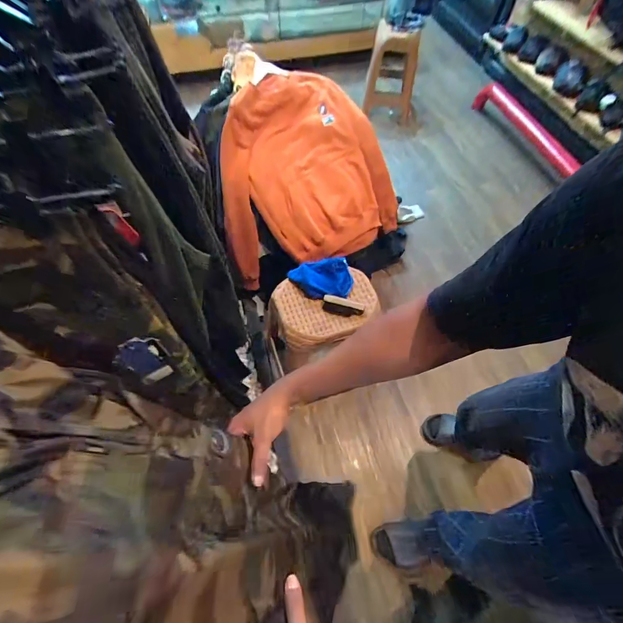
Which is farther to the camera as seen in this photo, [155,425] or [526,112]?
[526,112]

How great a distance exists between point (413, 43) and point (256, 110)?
1685 millimetres

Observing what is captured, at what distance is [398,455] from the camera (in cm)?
127.0

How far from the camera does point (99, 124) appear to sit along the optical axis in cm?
36.8

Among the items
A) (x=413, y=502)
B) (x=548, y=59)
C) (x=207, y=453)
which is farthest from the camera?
(x=548, y=59)

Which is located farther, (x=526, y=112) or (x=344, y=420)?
(x=526, y=112)

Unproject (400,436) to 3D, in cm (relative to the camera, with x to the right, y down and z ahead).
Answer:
(32.9, 46.2, 129.8)

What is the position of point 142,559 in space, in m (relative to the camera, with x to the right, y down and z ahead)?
(-0.124, 0.181, 0.256)

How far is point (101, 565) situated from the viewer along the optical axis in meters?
0.231

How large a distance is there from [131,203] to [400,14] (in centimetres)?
233.6

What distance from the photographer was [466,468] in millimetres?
1226

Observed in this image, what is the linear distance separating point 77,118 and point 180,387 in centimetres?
37.1

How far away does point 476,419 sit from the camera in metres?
0.874

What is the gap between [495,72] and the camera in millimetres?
2144

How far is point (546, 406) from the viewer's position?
2.133 feet

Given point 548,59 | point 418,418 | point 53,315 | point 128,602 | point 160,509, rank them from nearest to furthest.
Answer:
1. point 128,602
2. point 160,509
3. point 53,315
4. point 418,418
5. point 548,59

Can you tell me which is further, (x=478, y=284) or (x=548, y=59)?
(x=548, y=59)

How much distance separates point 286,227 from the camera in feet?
4.061

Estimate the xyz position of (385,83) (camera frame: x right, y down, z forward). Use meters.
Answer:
(0.475, -1.468, 2.254)

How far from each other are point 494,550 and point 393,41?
248.3 cm

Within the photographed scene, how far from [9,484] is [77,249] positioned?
7.82 inches

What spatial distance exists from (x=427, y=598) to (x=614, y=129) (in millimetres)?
2206

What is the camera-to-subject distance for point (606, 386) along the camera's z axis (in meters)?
0.316
